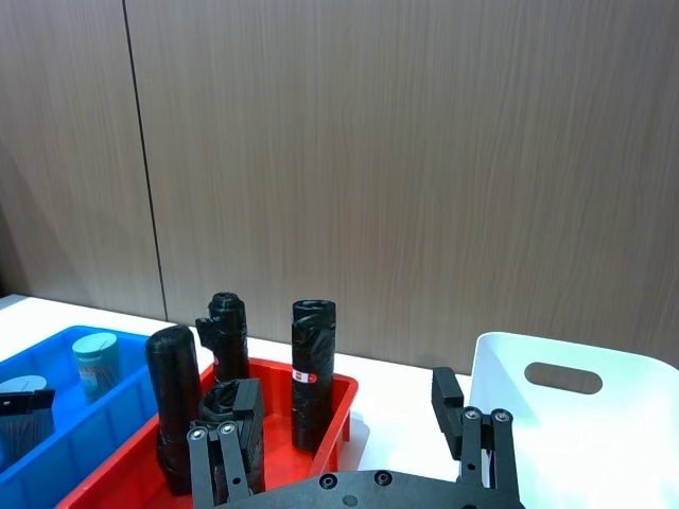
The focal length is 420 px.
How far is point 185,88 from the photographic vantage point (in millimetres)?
603

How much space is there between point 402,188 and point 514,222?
0.477 ft

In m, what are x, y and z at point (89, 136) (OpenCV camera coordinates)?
(-0.404, -0.194, 0.675)

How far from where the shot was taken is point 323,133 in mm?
560

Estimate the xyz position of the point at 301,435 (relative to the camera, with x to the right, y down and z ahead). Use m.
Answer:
(-0.038, 0.192, 0.443)

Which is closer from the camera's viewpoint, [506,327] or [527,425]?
[527,425]

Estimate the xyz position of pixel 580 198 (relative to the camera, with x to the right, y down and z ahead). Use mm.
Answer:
(285, -66, 486)

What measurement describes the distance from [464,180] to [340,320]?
10.77 inches

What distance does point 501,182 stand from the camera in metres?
0.510

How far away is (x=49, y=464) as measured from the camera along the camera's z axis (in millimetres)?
370

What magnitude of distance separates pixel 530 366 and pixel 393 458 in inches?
9.57

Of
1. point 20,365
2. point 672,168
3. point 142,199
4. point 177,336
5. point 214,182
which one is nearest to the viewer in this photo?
point 177,336

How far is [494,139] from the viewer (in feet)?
1.630

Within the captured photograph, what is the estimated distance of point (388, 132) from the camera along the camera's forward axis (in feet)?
1.750

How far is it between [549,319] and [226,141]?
1.666ft

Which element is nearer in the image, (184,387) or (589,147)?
(184,387)

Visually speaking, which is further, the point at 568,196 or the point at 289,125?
the point at 289,125

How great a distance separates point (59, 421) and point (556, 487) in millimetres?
565

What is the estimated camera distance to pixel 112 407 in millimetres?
436

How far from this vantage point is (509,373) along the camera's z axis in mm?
479

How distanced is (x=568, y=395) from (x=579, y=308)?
114 mm

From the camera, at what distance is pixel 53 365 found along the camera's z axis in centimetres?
54.0

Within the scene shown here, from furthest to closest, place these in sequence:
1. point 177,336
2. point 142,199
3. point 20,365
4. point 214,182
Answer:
1. point 142,199
2. point 214,182
3. point 20,365
4. point 177,336
